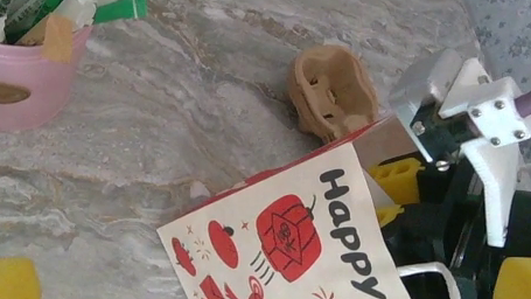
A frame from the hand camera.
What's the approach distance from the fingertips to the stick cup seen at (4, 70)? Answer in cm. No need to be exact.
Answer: 21 cm
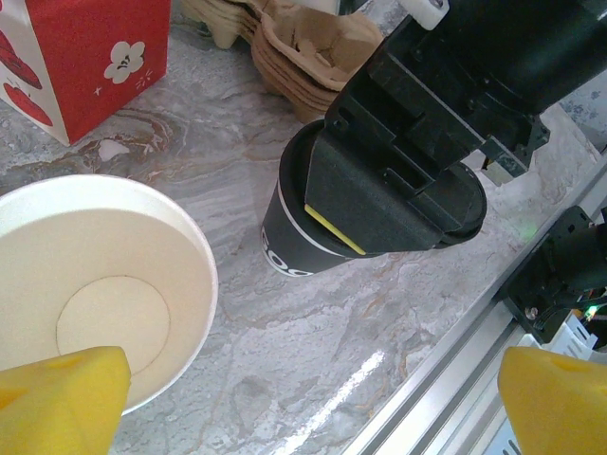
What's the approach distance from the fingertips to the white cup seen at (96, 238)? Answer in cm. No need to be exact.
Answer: 9 cm
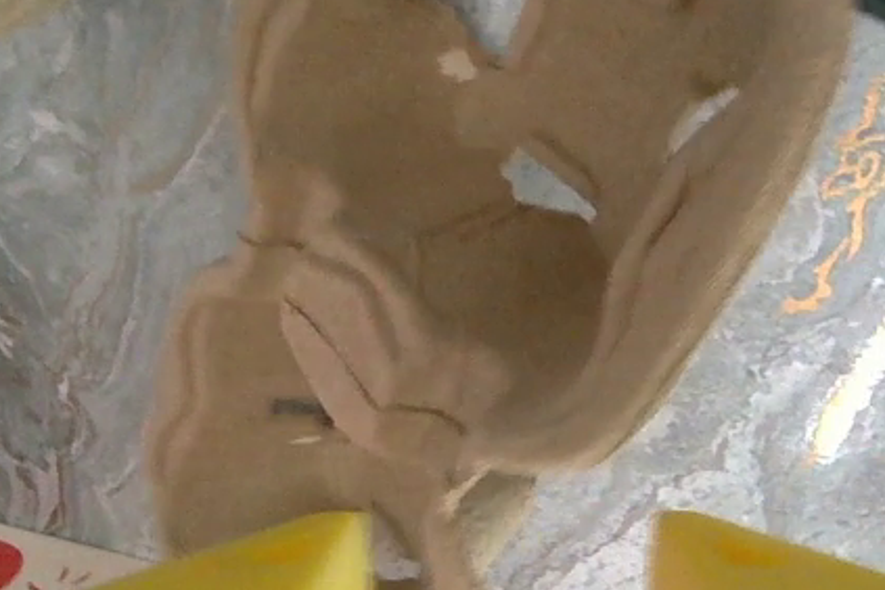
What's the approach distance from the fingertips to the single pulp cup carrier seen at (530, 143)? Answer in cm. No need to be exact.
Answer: 9 cm
